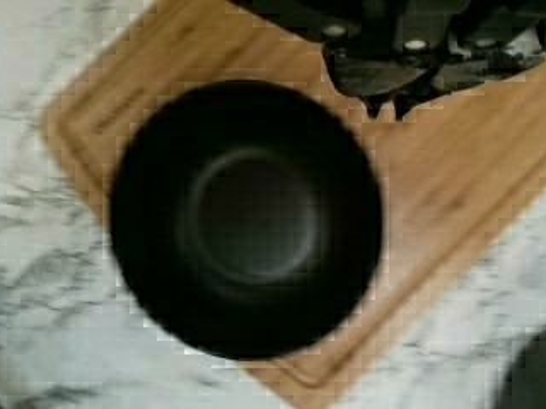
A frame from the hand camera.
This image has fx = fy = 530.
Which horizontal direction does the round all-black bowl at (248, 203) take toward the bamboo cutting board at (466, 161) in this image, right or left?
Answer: right
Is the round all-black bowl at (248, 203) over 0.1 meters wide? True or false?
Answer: true
